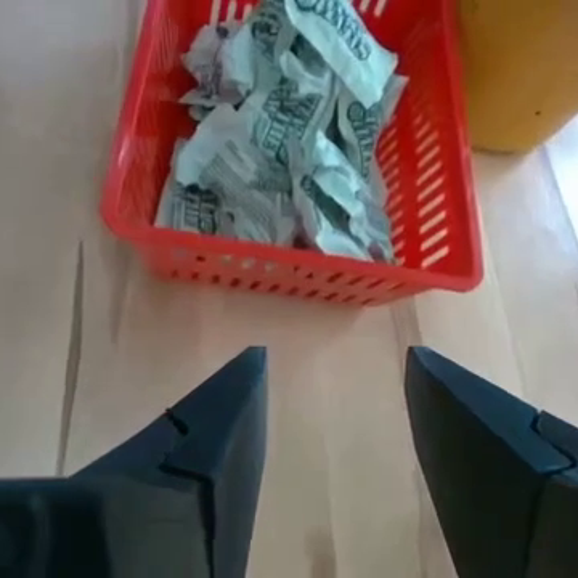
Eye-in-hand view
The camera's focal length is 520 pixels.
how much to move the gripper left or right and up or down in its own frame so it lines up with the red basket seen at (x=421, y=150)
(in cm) Right by 3.7 centimeters and up by 3.4 centimeters.
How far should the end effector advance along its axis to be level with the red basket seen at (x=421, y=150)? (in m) 0.112 meters.
